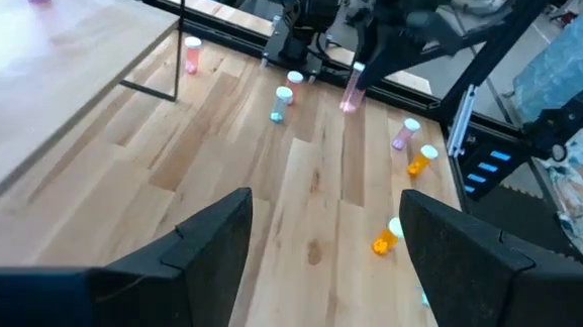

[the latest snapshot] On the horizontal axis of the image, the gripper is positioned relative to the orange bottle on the left.
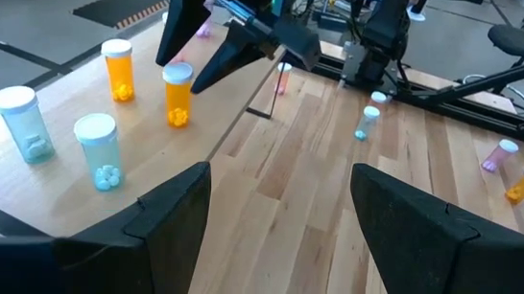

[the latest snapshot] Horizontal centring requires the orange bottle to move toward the right.
